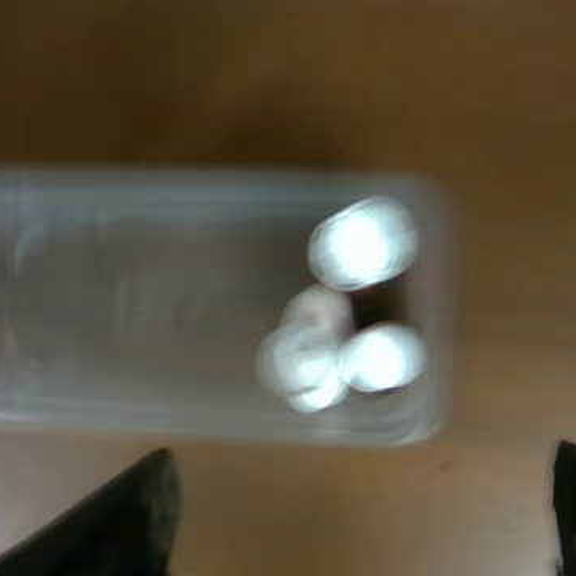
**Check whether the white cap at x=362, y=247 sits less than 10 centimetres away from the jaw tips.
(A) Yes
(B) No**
B

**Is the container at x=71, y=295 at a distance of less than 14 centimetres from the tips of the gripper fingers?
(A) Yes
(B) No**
B

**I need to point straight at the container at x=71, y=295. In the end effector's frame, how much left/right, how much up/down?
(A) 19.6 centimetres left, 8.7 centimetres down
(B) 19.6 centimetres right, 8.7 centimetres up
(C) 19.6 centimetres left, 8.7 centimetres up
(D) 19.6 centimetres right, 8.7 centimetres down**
A

